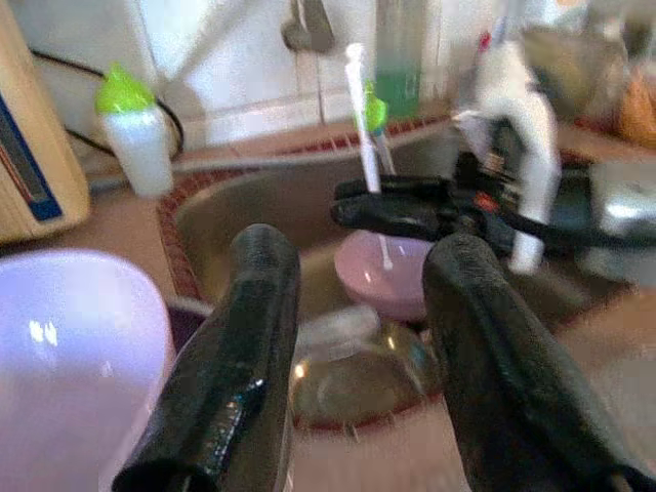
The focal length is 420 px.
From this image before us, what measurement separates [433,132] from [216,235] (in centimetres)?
30.2

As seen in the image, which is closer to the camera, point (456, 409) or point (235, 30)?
point (456, 409)

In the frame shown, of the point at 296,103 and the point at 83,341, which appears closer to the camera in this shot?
the point at 83,341

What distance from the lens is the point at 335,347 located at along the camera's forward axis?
39.3 centimetres

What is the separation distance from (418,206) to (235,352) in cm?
19.8

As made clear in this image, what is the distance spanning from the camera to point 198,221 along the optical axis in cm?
41.5

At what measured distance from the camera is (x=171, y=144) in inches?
18.26

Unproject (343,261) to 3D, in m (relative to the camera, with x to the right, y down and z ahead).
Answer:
(0.017, 0.016, 0.475)

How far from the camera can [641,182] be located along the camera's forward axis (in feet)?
0.611

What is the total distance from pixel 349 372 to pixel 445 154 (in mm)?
326

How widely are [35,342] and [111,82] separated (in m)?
0.244

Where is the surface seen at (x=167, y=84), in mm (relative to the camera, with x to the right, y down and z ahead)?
(-178, -180, 454)

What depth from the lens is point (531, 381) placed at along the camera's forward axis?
6.0 cm

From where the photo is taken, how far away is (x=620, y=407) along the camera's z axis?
7.78 inches

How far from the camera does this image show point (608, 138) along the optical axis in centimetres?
47.5

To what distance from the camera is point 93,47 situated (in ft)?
1.335

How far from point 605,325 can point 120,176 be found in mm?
431

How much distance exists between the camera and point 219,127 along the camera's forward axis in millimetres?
502

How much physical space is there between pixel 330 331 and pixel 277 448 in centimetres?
33.5

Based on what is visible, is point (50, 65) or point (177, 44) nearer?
point (50, 65)

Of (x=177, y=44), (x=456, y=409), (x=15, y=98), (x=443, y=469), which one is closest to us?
(x=456, y=409)

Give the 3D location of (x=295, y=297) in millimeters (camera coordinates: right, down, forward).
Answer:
(-7, 10, 83)

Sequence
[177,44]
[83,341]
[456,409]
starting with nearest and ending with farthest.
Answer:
[456,409]
[83,341]
[177,44]
